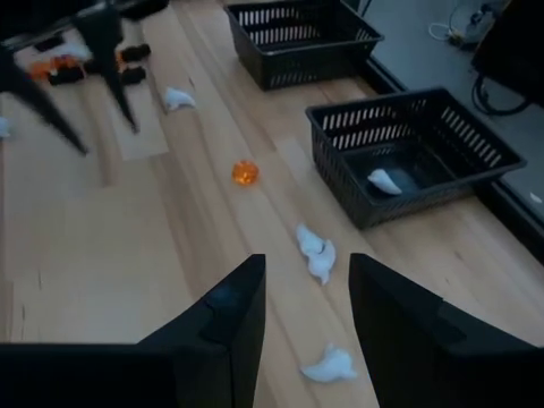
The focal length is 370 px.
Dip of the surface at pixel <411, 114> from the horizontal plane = 81°
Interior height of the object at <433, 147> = 4.9 cm
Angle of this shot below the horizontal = 50°
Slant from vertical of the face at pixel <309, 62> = 7°
